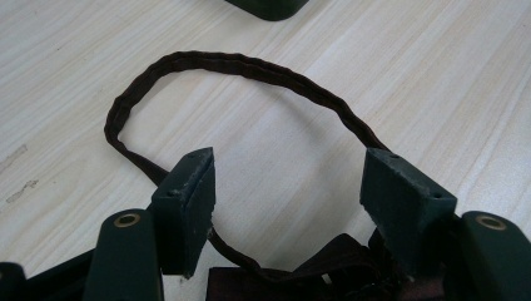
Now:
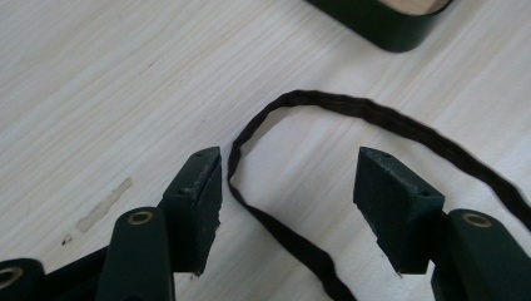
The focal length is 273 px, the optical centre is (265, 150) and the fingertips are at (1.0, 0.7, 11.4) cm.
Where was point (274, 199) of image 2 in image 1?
[157, 148]
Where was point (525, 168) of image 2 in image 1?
[381, 102]
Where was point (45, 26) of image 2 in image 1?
out of view
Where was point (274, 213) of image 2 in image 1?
[156, 160]
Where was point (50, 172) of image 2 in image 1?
out of view
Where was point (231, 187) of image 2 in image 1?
[118, 142]
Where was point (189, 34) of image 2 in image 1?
[97, 21]
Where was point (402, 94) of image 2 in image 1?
[279, 52]
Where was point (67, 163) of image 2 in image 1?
out of view
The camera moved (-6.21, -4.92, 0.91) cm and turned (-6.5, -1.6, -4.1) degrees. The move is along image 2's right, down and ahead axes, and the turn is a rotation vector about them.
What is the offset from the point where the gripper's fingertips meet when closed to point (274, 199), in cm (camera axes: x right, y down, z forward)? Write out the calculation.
In image 1: (157, 148)
Lens distortion: small
Without the rotation = (157, 148) rotated by (6.5, 1.6, 4.1) degrees = (166, 110)
Shift in x = 166 - 274 = -108 px
Pixels from centre = 166 - 265 = -99 px
Depth = (focal length * move right - pixels from centre * move ahead) / shift = (273 * (-6.21) - (-99) * 0.91) / (-108) = (-1695.33 - (-90.09)) / (-108) = -1605.24 / (-108) = 14.9 cm
Right of the camera = (x - centre x) * depth / focal length = (274 - 265) * 14.9 / 273 = 0.5 cm
Down from the camera = (y - centre y) * depth / focal length = (199 - 150) * 14.9 / 273 = 2.7 cm
From the fingertips = (right, down, depth) - fingertips = (0.5, 2.7, 14.9) - (1.0, 0.7, 11.4) = (-0.5, 2.0, 3.5) cm
Between the fingers? no
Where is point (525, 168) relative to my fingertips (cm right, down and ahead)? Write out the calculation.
In image 1: (381, 102)
Lens distortion: small
Without the rotation = (381, 102) rotated by (6.5, 1.6, 4.1) degrees = (398, 78)
Shift in x = 398 - 525 = -127 px
Pixels from centre = 398 - 265 = 133 px
Depth = (focal length * move right - pixels from centre * move ahead) / shift = (273 * (-6.21) - 133 * 0.91) / (-127) = (-1695.33 - 121.03) / (-127) = -1816.36 / (-127) = 14.3 cm
Right of the camera = (x - centre x) * depth / focal length = (525 - 265) * 14.3 / 273 = 13.6 cm
Down from the camera = (y - centre y) * depth / focal length = (168 - 150) * 14.3 / 273 = 0.9 cm
From the fingertips = (right, down, depth) - fingertips = (13.6, 0.9, 14.3) - (1.0, 0.7, 11.4) = (12.6, 0.2, 2.9) cm
Between the fingers? no
